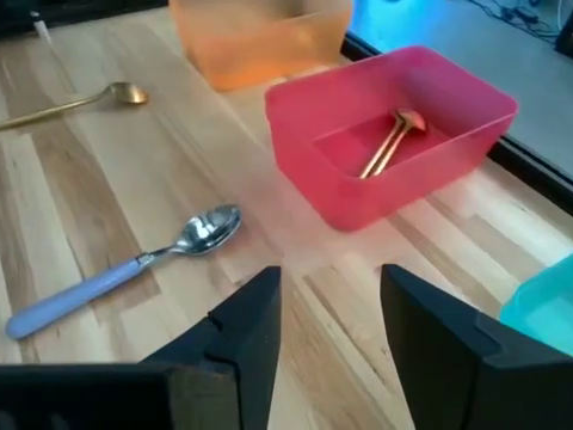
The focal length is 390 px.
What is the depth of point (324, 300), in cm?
27.0
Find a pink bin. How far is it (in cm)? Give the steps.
Location: (331, 108)
Endpoints: (284, 173), (476, 77)
Apparent size = √((476 − 284)² + (173 − 77)²) = 215 px
Actual size ≈ 19.3 cm
Distance = focal length × actual size ÷ apparent size = 390 × 19.3 ÷ 215 = 35.0 cm
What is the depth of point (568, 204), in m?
0.332
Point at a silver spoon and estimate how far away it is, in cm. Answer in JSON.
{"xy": [211, 227], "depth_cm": 28.9}
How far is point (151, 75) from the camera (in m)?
0.445
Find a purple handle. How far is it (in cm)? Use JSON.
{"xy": [55, 306], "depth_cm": 25.0}
